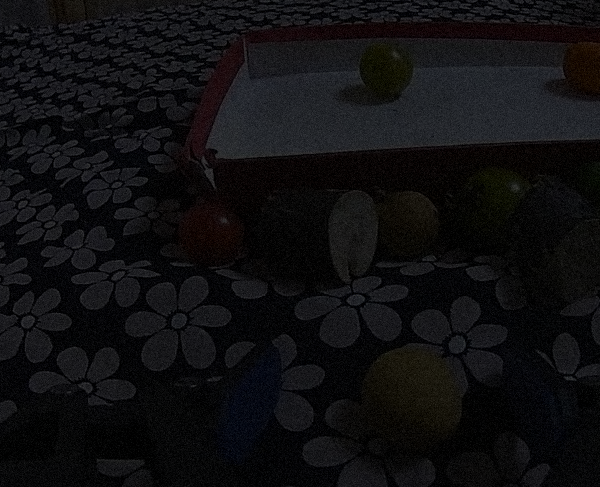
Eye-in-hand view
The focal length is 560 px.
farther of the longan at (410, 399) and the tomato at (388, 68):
the tomato
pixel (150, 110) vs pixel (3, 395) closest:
pixel (3, 395)
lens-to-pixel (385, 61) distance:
336 millimetres
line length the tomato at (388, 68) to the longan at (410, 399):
249 millimetres
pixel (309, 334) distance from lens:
183 millimetres
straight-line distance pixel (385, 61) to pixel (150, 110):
156 millimetres
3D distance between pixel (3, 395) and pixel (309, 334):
109 millimetres
